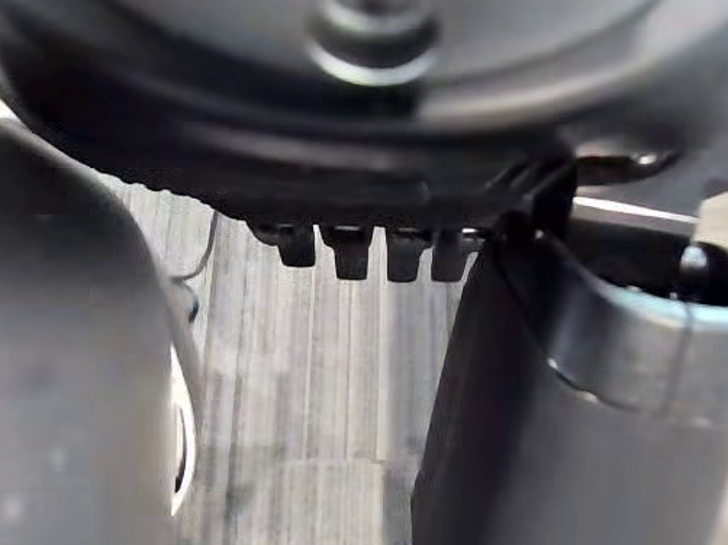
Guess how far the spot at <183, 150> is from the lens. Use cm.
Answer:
Approximately 6.0 cm.
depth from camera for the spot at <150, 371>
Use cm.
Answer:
I'd estimate 10.2 cm.
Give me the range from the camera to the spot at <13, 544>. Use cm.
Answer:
Depth: 7.5 cm.
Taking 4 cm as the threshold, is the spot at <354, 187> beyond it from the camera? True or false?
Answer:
True.
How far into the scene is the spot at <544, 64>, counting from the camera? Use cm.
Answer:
4.9 cm, roughly.
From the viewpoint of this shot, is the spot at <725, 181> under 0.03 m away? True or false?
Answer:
False.
